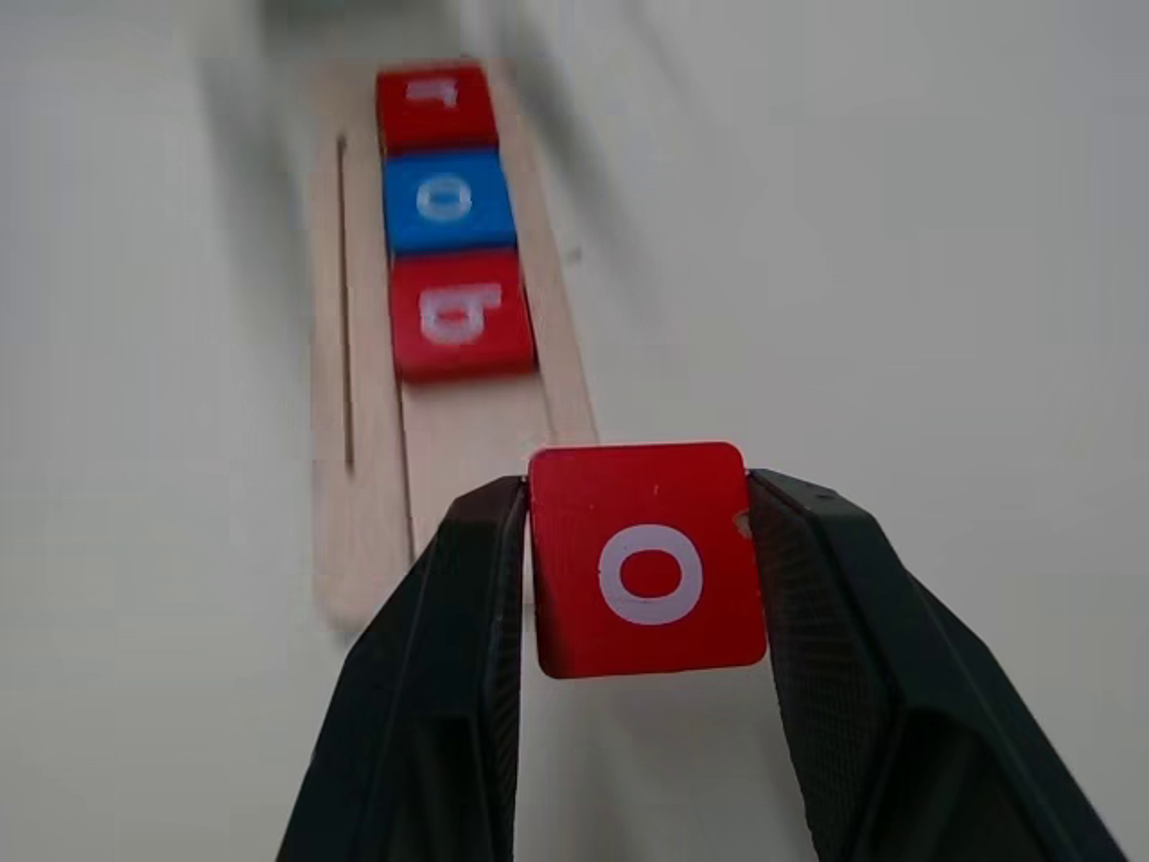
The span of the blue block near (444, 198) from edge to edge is 3.0 cm.
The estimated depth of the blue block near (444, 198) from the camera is 17.1 cm.
